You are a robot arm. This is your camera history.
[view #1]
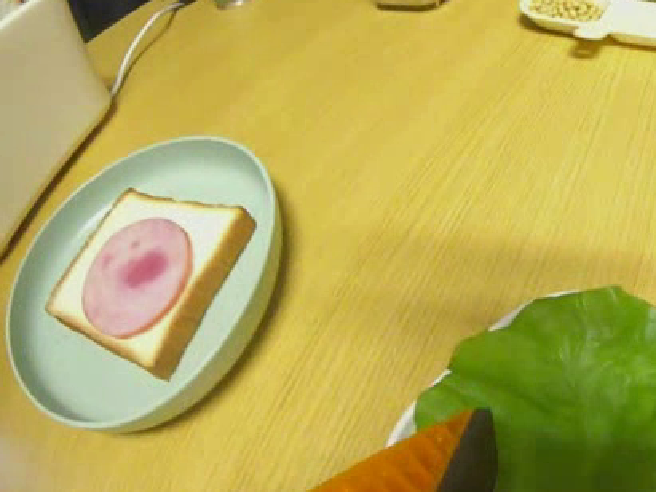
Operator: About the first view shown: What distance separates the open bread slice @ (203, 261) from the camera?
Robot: 0.274 m, roughly.
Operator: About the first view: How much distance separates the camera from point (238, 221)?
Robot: Point (238, 221) sits about 0.286 m away.
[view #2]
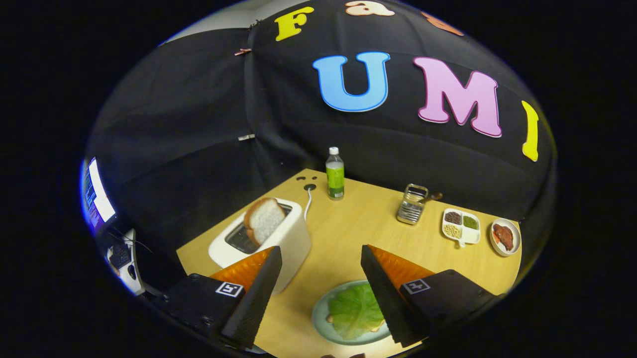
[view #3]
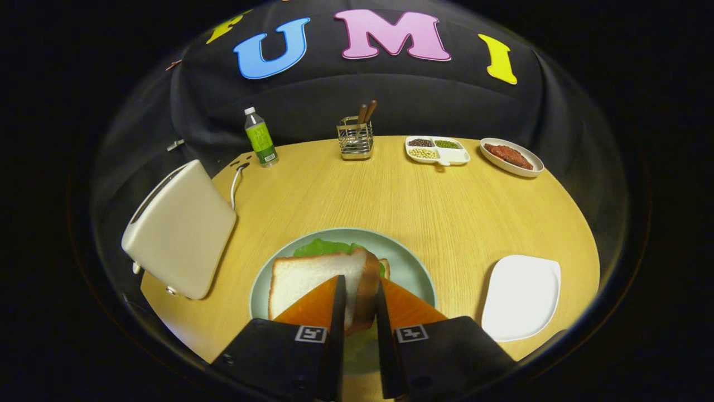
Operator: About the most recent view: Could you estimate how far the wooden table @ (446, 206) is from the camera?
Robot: Around 0.288 m.
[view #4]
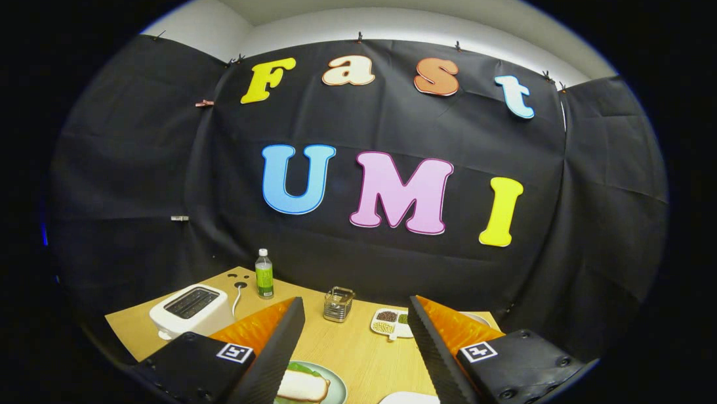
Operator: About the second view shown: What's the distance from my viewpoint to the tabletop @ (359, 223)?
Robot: Roughly 0.487 m.
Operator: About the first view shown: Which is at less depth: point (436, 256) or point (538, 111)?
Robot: That's point (436, 256).
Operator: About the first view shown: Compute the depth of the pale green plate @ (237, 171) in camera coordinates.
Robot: About 0.319 m.
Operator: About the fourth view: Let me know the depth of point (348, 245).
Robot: 0.804 m or so.
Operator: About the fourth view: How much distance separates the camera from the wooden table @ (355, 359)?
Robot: About 0.410 m.
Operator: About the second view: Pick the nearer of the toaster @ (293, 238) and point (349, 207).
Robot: The toaster @ (293, 238) is closest.
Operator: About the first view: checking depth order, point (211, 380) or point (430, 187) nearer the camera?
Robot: The nearer one is point (211, 380).
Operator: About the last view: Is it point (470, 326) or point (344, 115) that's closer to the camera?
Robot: Point (470, 326), I think.
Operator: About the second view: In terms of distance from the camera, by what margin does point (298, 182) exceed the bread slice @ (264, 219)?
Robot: It's 0.484 m deeper.
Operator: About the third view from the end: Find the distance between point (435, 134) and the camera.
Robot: 0.454 m from the camera.
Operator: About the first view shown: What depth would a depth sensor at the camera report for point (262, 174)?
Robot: Point (262, 174) sits about 0.290 m away.
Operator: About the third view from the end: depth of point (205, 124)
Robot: Around 0.612 m.
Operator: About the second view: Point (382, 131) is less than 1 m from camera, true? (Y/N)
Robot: Y
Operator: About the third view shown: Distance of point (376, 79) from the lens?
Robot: Maybe 0.434 m.
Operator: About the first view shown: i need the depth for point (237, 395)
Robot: Point (237, 395) sits about 0.249 m away.
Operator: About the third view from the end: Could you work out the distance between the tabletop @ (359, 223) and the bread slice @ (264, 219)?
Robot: approx 0.315 m
